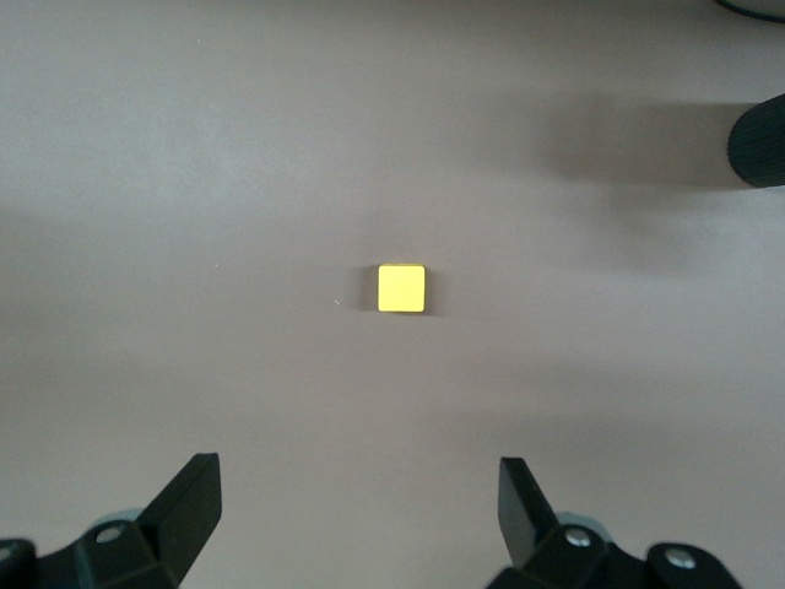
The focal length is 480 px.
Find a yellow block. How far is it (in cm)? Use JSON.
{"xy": [401, 281], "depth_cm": 51.6}
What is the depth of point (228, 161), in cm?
55.2
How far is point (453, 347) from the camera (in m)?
0.575
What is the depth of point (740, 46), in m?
0.530
